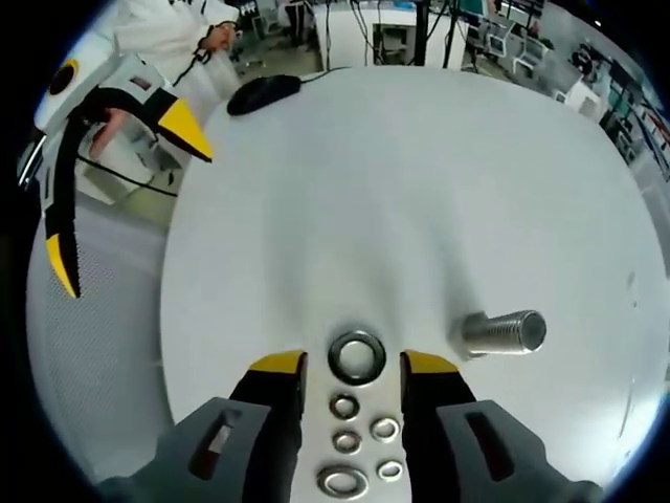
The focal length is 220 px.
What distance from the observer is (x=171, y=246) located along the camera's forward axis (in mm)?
172

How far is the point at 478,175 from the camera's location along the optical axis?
16.8 cm

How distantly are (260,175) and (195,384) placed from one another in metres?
0.19

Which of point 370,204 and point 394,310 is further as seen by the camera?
point 370,204

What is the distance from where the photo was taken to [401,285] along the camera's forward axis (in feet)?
0.46

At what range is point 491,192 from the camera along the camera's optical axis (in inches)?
6.31

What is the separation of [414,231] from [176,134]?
0.560 ft

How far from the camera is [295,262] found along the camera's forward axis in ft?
0.50

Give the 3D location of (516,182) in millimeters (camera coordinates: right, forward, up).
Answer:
(174, 163, 74)

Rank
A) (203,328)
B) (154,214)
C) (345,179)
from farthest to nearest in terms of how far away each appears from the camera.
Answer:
1. (154,214)
2. (345,179)
3. (203,328)

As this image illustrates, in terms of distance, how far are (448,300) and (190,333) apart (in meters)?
0.20

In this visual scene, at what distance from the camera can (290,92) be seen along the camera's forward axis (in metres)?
0.24

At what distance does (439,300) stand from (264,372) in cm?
11.2

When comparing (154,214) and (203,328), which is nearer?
(203,328)

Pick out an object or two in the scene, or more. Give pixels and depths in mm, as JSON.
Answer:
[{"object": "large washer", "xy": [355, 355], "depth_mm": 127}, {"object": "steel bolt", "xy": [504, 332], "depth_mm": 72}]

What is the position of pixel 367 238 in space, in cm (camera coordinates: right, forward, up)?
(1.8, 15.4, 1.3)

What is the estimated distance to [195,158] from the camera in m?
0.22

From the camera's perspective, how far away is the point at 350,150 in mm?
187
